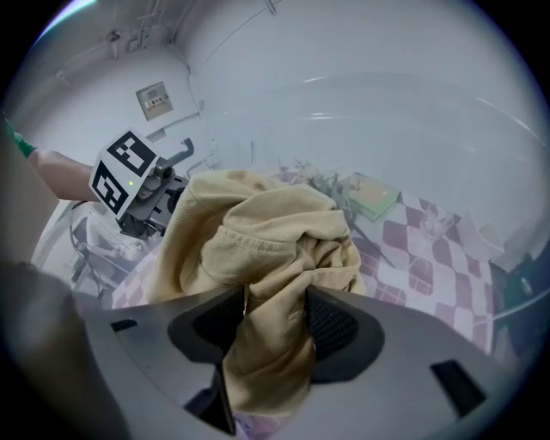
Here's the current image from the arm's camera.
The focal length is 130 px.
**Question:** Measure pixel (x=296, y=298) to pixel (x=353, y=153), straight line. I need it in inches.
**Answer:** 23.9 inches

**Question:** What's the depth of pixel (x=186, y=166) in this frame, in inches?
**Answer:** 75.5 inches

**Question:** the camera and pixel (x=369, y=240) more than 20 inches apart? Answer yes or no.
**Answer:** no

**Question:** Distance, pixel (x=186, y=166) to pixel (x=206, y=146), in inches?
**Answer:** 19.7 inches

**Question:** How far is pixel (x=380, y=194) from where the picture was taken, in inches?
**Answer:** 12.6 inches

**Question:** If I'm looking through this camera, how far away is pixel (x=206, y=146), in inches?
**Answer:** 78.1 inches

**Question:** Compare pixel (x=296, y=298) with pixel (x=353, y=153): which one is closer to the camera?
**Answer:** pixel (x=296, y=298)

**Question:** For the log: distance between pixel (x=253, y=288) and pixel (x=380, y=194), in inches?
**Answer:** 16.8 inches

